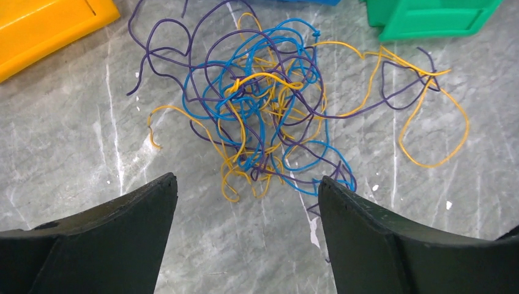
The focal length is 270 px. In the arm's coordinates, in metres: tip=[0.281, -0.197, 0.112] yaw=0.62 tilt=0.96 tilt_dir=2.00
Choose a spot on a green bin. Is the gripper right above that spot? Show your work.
Green bin: pixel (409, 18)
Where the gripper would land: (224, 172)
Error right in the image ≈ 0.165 m
Error up in the image ≈ 0.147 m
Image right, in the arm's axes = (cos(yaw), sin(yaw)) = (cos(0.62), sin(0.62)) = (0.814, 0.581)
Image up, in the arm's axes = (-sin(yaw), cos(yaw)) = (-0.581, 0.814)
Move = error right * image right + error up * image up = 0.165 * (0.814, 0.581) + 0.147 * (-0.581, 0.814) = (0.049, 0.216) m
Target = tip + move = (0.281, -0.197) + (0.049, 0.216) = (0.330, 0.019) m
Distance to move = sqrt(0.049^2 + 0.216^2) = 0.221 m
Lined up (within 0.02 m)? 0.221 >= 0.02, so no
